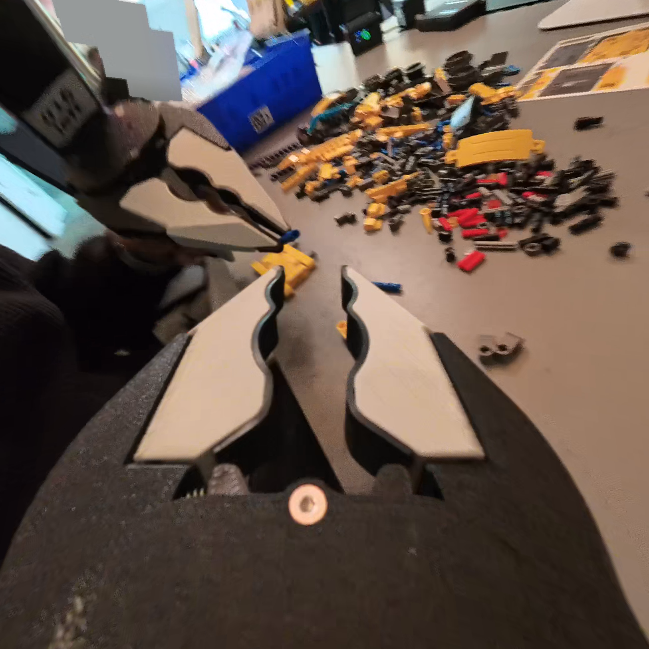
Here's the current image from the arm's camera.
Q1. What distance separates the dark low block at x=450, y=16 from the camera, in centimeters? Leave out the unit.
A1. 50.8

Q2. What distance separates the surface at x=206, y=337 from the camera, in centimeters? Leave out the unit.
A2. 9.3

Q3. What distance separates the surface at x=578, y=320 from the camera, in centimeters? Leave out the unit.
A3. 16.2

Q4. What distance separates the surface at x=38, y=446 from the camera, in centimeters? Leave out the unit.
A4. 20.1

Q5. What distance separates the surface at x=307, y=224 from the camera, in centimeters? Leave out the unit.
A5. 32.5

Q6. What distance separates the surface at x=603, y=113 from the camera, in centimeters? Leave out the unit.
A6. 24.4

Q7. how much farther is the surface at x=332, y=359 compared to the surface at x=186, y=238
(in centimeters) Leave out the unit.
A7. 3.6

